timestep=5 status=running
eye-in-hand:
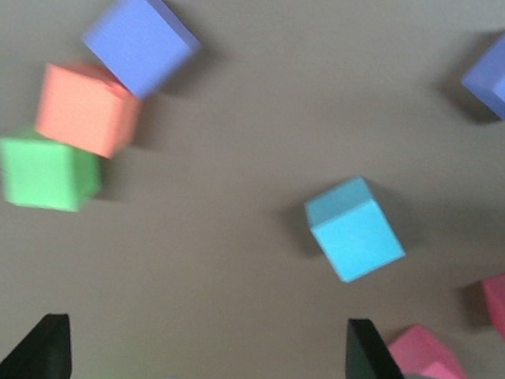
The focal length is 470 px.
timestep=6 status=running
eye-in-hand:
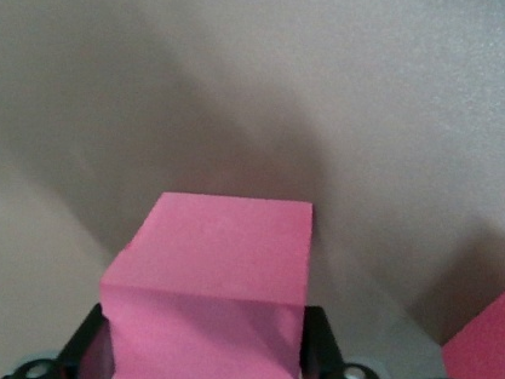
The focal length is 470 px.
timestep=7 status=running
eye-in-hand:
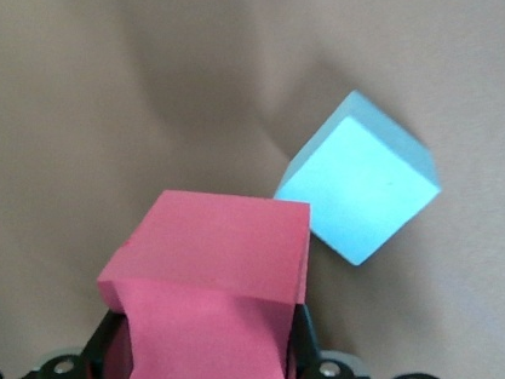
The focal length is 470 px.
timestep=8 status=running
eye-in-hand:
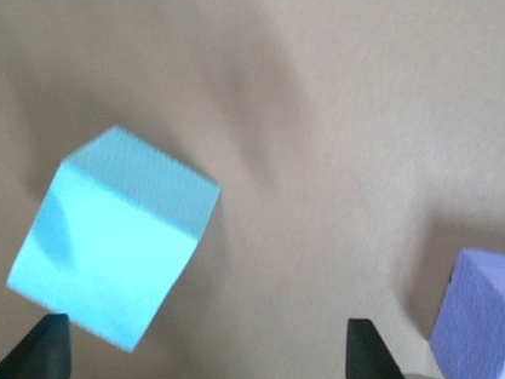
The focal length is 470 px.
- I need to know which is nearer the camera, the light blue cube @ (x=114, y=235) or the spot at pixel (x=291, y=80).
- The light blue cube @ (x=114, y=235)
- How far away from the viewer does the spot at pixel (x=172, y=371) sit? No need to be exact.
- 268 mm
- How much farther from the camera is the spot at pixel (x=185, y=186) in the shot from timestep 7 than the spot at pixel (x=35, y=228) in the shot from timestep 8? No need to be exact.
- 151 mm
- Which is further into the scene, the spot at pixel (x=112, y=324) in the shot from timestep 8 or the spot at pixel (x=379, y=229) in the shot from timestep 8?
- The spot at pixel (x=379, y=229) in the shot from timestep 8
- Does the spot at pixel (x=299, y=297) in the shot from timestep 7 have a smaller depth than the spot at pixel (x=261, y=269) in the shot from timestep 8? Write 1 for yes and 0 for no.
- 1
